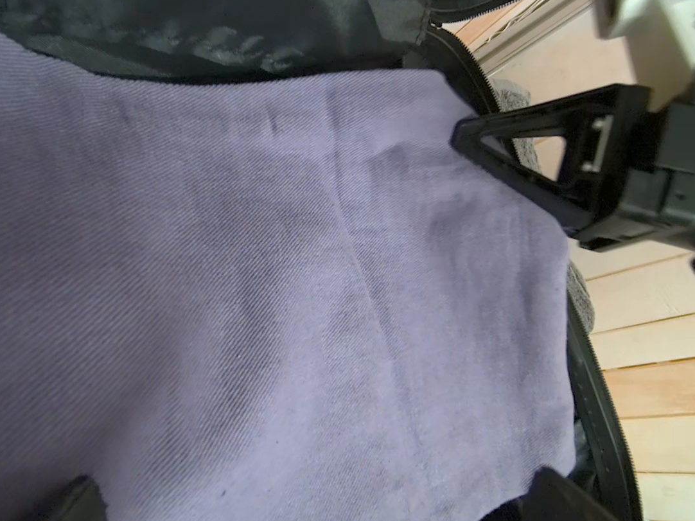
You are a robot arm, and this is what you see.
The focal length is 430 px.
How far off are the gripper fingertips from the purple cloth seen at [216, 297] in millimetres?
Around 79 millimeters to the purple cloth seen at [216, 297].
